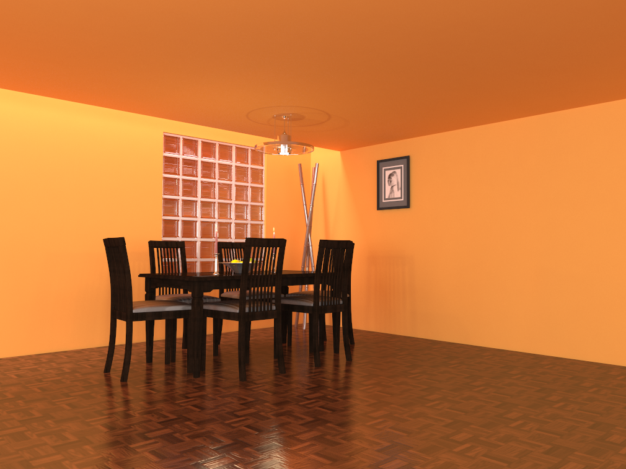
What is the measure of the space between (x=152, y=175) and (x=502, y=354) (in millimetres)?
3027

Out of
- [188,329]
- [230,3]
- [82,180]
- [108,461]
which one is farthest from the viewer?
[82,180]

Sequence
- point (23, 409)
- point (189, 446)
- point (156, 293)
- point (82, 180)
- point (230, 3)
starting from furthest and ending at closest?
point (156, 293)
point (82, 180)
point (23, 409)
point (230, 3)
point (189, 446)

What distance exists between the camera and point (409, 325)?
4726mm

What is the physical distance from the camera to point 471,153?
4333mm

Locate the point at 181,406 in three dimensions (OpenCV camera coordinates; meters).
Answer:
(-0.61, 0.80, 2.55)

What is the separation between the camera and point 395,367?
3433 millimetres

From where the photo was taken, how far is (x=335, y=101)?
3633mm

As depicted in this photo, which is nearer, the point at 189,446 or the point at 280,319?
the point at 189,446

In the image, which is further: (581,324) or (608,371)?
(581,324)

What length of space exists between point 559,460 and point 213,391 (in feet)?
5.44

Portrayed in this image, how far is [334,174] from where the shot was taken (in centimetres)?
544

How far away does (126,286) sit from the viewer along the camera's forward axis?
3087 mm

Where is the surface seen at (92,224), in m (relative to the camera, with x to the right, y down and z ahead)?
(-1.66, -0.07, 4.14)

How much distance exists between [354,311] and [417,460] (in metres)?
3.30

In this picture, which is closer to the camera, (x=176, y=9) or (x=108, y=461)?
(x=108, y=461)

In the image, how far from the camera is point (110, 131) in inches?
167

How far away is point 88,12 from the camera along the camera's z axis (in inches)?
90.3

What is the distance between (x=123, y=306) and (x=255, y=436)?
4.53 feet

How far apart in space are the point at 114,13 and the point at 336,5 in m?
0.93

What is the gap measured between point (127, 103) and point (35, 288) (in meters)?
1.45

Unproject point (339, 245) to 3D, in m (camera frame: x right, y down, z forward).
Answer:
(0.17, 0.07, 3.56)

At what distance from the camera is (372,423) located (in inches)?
90.9
